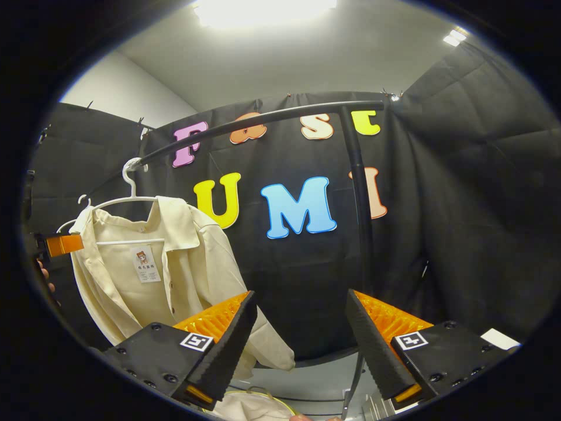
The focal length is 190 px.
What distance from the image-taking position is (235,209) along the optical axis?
35.61 inches

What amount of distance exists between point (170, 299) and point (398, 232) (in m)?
0.926

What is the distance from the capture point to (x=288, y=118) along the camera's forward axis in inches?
8.83

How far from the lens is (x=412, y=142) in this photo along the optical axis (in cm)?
70.8

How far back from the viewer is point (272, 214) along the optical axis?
0.879 meters

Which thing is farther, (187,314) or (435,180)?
(435,180)

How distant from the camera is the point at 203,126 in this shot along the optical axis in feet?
3.225

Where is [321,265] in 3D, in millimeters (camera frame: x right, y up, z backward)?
(188, -294, -836)

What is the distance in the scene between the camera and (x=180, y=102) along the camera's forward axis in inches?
79.52

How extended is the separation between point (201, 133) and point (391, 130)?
947 millimetres

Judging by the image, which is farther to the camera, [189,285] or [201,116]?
[201,116]

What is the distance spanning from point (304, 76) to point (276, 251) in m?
2.357

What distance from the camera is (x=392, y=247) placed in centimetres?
78.2

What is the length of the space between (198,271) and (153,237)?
0.398 ft

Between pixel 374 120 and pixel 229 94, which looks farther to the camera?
pixel 229 94

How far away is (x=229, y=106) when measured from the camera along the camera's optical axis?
985mm

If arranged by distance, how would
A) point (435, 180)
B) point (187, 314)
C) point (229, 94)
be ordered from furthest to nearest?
point (229, 94) > point (435, 180) > point (187, 314)

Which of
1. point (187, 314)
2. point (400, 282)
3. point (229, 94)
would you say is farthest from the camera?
point (229, 94)

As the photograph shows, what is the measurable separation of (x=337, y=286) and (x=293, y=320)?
0.330m

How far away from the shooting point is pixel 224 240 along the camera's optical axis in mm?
382

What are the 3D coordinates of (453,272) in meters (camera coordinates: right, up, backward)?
(0.700, -0.292, -0.477)

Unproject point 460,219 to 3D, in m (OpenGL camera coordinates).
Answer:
(0.686, -0.035, -0.468)

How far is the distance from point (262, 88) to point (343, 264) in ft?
8.363
